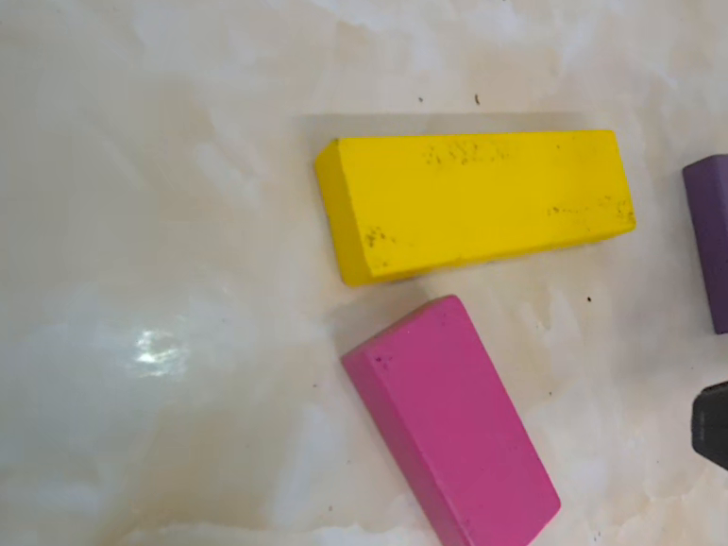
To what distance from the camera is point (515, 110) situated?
0.630 feet

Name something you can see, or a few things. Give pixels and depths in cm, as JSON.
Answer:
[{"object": "magenta block", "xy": [448, 436], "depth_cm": 14.6}]

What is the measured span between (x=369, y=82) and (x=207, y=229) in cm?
5.5

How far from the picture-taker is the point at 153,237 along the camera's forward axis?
14.6 centimetres

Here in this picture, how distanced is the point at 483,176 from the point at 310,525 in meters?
0.089

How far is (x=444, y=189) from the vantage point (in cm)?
15.8

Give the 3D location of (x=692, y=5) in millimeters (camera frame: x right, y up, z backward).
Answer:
(131, 101, -240)

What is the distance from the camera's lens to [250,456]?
0.143 metres

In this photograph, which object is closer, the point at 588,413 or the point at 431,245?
the point at 431,245

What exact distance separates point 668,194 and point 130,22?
0.165 meters

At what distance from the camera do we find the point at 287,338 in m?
0.152

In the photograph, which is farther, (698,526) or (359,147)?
(698,526)

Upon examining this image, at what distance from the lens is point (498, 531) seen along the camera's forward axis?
0.476 ft

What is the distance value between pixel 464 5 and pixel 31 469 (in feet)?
0.490

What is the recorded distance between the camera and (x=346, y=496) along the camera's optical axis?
149mm

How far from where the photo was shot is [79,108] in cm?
14.6

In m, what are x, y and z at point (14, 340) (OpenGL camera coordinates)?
(-0.058, -0.013, -0.133)

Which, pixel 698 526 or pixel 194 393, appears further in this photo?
pixel 698 526
